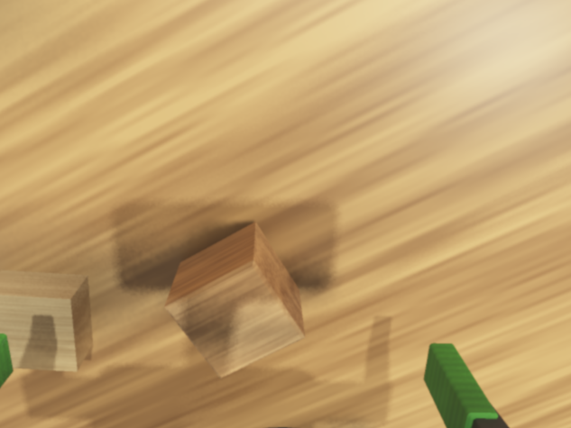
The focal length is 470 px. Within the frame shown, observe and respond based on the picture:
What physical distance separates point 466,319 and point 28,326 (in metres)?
0.154

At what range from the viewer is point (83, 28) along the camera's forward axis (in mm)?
136

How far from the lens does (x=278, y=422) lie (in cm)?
19.3

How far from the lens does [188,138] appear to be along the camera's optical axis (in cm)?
14.9

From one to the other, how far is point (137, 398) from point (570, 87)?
0.617 ft

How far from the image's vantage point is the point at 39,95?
0.467 feet

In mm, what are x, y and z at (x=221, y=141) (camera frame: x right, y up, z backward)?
(-20, 23, -150)

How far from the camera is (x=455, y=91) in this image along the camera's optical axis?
0.147 metres

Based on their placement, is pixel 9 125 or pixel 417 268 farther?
pixel 417 268

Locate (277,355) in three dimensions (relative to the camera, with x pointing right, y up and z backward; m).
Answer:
(-0.003, -0.054, -0.181)

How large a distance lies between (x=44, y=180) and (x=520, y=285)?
16.9 centimetres

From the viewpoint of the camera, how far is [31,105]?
14.3cm

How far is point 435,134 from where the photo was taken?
15.2 cm

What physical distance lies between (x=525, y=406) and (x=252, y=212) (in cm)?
13.9

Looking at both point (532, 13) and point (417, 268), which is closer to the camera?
point (532, 13)

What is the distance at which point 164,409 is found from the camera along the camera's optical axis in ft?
0.618
